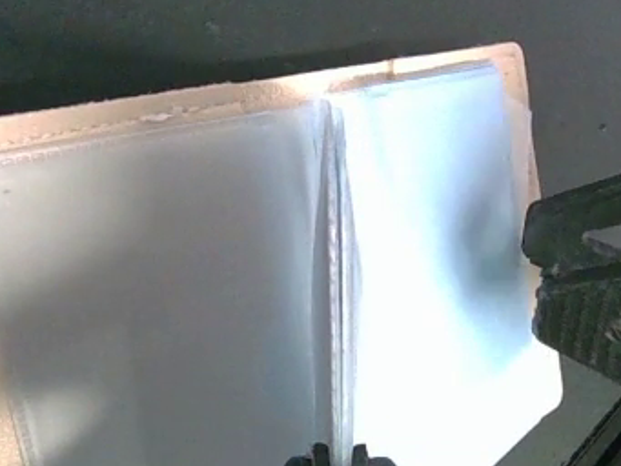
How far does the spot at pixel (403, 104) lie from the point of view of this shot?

15.5 centimeters.

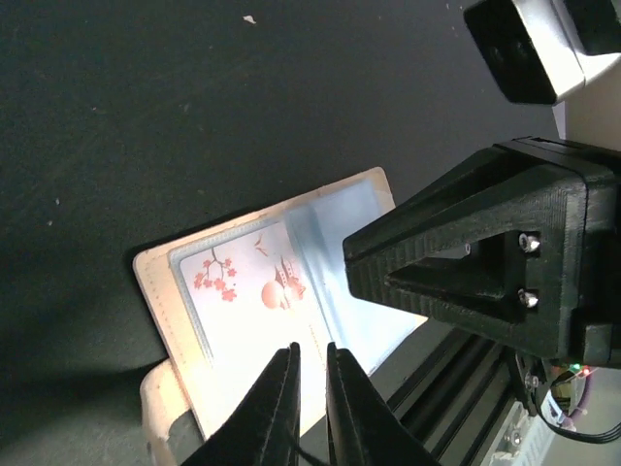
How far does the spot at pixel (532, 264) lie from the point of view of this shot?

12.6 centimeters.

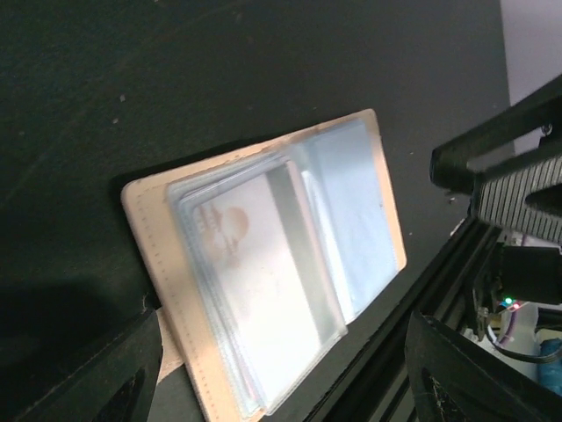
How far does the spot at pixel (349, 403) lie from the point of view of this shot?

20.4 centimeters.

